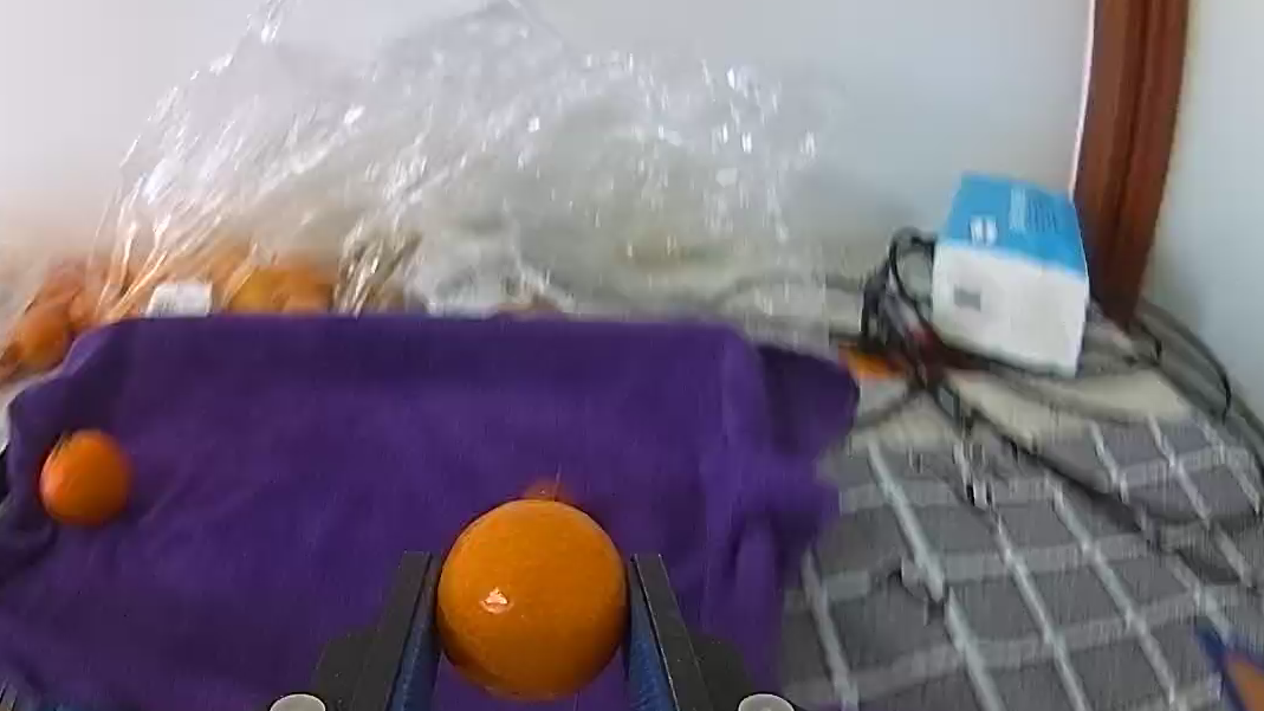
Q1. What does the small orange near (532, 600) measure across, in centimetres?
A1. 2.8 centimetres

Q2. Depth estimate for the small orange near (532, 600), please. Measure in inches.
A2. 4.0 inches

